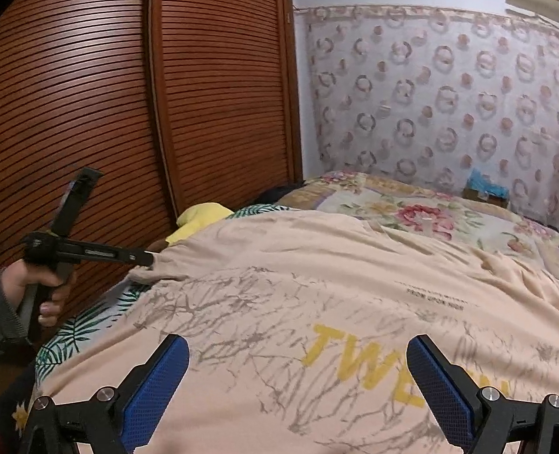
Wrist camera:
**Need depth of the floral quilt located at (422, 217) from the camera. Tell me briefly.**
107.1 cm or so.

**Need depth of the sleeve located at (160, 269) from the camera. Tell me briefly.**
42.8 cm or so.

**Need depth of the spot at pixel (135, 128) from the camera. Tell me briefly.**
84.8 cm or so.

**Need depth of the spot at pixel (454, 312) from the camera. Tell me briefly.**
26.1 cm or so.

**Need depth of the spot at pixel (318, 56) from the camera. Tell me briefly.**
200.2 cm or so.

